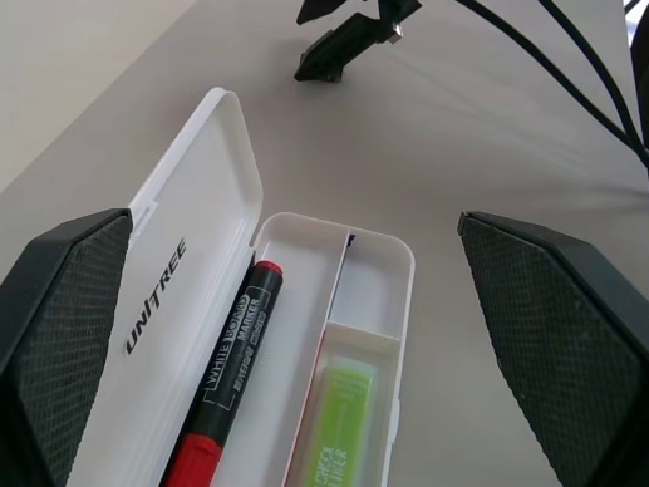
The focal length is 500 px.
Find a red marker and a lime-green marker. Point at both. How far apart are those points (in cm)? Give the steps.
Red marker: pixel (227, 373), depth: about 21.0 cm
Lime-green marker: pixel (340, 431), depth: about 19.9 cm
Difference across the image: about 5.0 cm
Depth difference = 21.0 - 19.9 = 1.1 cm
Distance = sqrt(difference across the image^2 + depth difference^2) = sqrt(5.0^2 + 1.1^2) = 5.1 cm
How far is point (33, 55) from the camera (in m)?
0.384
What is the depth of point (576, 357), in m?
0.066
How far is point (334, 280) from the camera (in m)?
0.250
